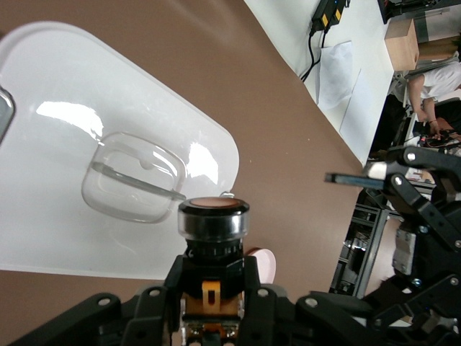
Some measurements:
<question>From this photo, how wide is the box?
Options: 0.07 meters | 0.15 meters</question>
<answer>0.15 meters</answer>
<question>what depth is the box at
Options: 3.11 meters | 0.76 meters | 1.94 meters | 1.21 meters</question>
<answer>1.21 meters</answer>
